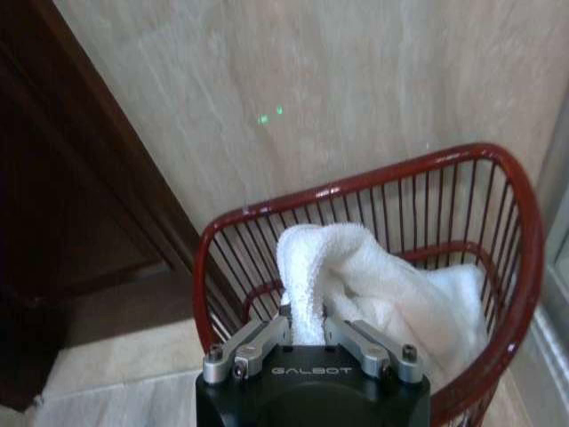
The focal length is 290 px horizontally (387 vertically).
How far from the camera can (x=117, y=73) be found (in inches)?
13.07

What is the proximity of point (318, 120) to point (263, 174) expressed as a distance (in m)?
0.096

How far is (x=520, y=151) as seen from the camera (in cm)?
36.2

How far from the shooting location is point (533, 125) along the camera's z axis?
0.343 m

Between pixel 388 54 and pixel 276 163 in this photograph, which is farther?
pixel 276 163

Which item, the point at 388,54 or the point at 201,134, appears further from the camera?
the point at 201,134

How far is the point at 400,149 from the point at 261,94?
181 millimetres

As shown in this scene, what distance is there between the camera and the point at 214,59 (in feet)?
1.042

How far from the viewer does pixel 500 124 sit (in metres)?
0.344

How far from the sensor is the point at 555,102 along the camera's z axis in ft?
1.072

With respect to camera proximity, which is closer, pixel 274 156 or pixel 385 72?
pixel 385 72

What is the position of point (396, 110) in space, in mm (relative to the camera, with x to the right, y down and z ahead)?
(125, -92, 341)

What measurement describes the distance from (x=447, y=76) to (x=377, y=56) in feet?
0.262

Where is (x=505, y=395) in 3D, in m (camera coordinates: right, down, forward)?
(0.395, 0.247, 0.528)

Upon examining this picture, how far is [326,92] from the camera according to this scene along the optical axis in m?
0.332

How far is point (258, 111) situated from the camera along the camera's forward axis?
349mm

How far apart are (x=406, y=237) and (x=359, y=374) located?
13.83 inches

